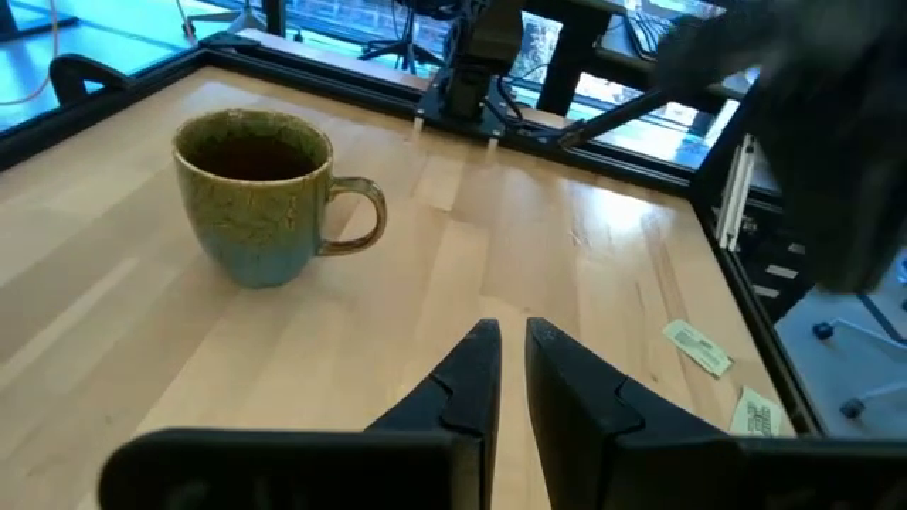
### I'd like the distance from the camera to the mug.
14.0 inches

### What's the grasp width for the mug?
4.1 inches

